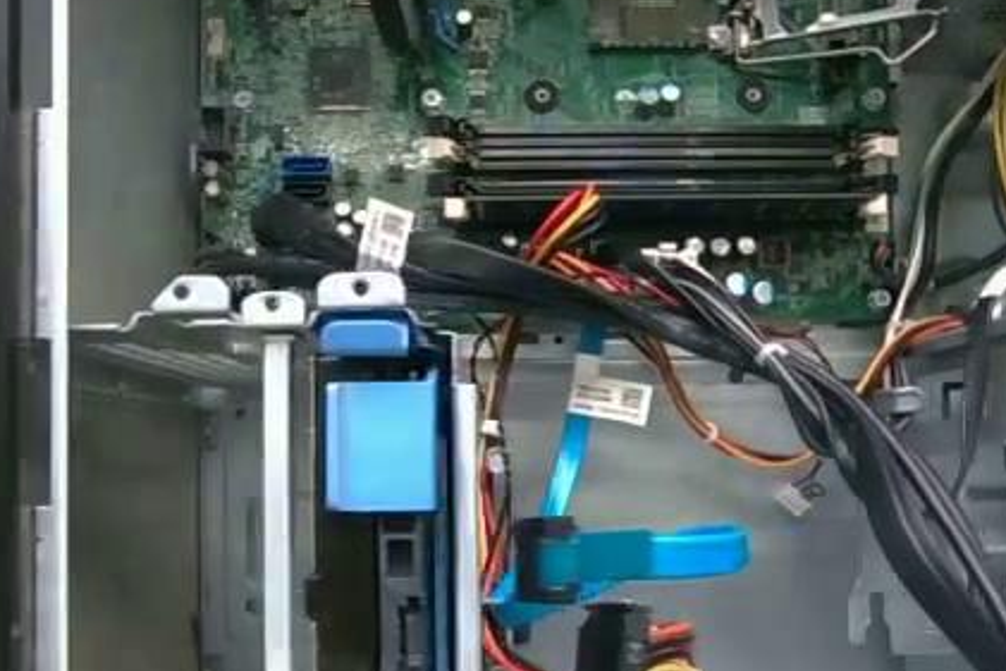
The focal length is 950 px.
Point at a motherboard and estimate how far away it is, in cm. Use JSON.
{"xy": [457, 37], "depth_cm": 33.5}
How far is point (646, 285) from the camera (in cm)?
28.3
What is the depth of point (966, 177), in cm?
34.7
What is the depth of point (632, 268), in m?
0.291
